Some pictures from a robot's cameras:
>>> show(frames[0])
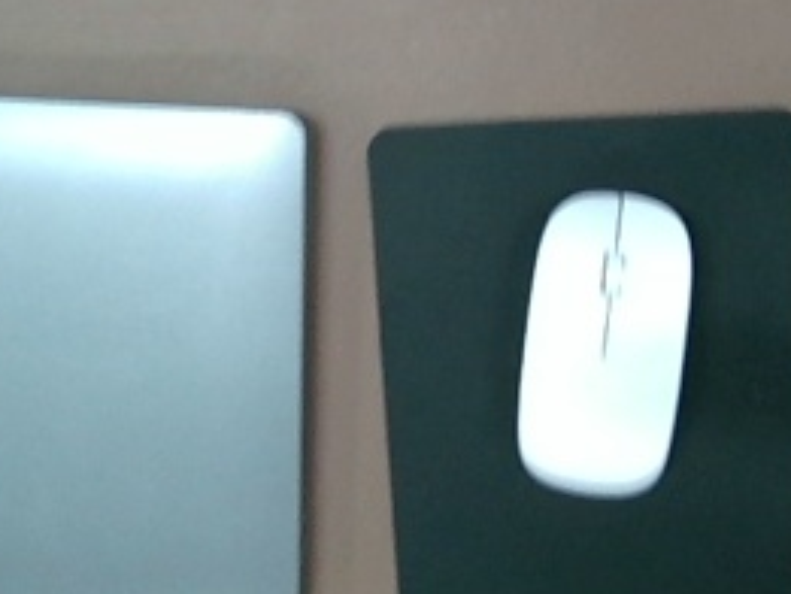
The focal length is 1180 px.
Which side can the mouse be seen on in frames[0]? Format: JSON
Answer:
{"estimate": "right"}
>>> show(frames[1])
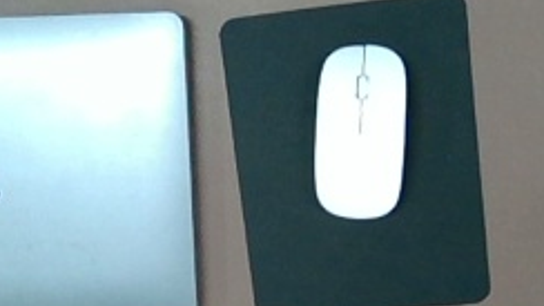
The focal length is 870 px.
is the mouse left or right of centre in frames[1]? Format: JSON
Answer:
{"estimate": "right"}
